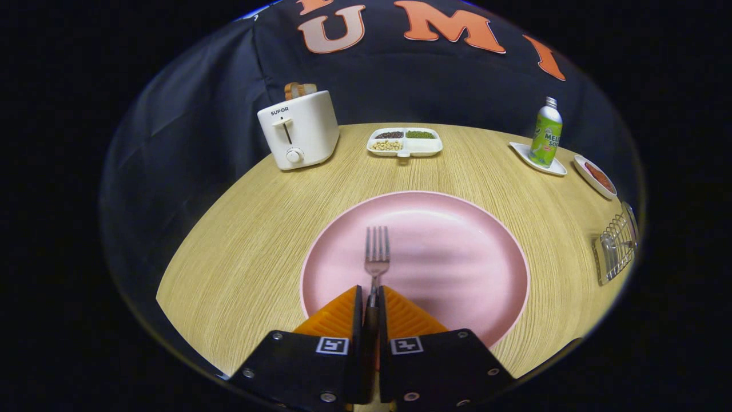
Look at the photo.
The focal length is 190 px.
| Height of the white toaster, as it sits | 15.4 centimetres |
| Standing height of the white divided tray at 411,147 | 2.4 centimetres |
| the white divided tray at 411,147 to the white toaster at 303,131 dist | 21.6 centimetres |
